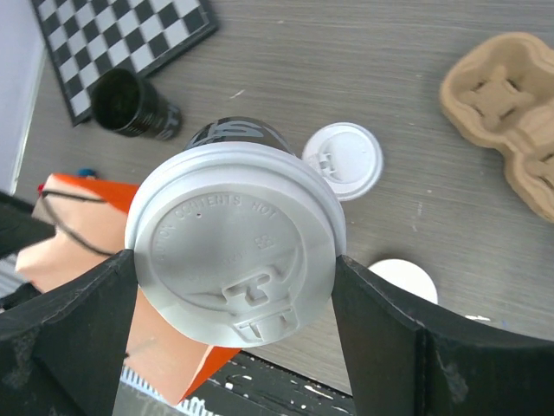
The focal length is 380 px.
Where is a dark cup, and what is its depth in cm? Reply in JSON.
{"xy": [118, 93], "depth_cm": 54.8}
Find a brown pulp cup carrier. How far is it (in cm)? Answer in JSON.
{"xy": [512, 110], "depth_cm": 42.3}
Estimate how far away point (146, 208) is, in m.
0.135
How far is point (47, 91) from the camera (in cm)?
72.7
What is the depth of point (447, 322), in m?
0.077
